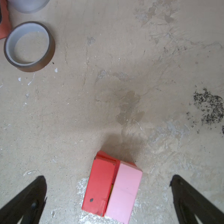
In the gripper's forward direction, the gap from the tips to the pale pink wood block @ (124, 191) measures 3.5 centimeters.
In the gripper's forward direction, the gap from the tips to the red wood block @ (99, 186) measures 4.0 centimeters.
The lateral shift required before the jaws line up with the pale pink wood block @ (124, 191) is 2.2 centimeters to the right.
